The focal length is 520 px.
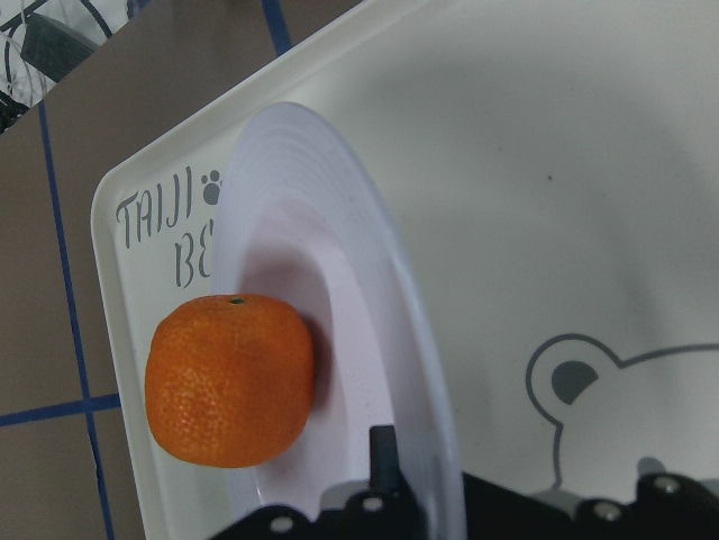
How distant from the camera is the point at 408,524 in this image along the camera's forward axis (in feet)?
0.35

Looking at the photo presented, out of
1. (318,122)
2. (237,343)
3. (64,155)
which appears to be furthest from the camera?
(64,155)

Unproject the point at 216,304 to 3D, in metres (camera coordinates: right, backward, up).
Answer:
(-0.059, -0.204, -0.015)

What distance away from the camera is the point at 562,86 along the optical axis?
190 mm

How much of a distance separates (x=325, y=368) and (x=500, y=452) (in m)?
0.08

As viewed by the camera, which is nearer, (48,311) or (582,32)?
(582,32)

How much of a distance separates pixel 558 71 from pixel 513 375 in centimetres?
11.5

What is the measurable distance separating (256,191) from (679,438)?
175mm

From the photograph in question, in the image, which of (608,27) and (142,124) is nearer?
(608,27)

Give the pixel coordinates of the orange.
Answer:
[230, 380]

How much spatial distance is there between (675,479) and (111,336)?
32.6 cm

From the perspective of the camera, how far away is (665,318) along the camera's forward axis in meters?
0.17

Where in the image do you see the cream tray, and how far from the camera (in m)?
(539,168), 0.195 m

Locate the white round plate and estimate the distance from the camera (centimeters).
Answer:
(336, 281), 20.0 centimeters

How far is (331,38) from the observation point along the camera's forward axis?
0.788ft

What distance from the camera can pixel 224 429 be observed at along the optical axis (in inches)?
7.26

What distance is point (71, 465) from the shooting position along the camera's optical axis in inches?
15.48

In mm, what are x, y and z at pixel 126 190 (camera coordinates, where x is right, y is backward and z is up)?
(-158, -342, 50)

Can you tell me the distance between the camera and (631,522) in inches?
4.03

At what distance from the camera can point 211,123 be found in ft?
0.94
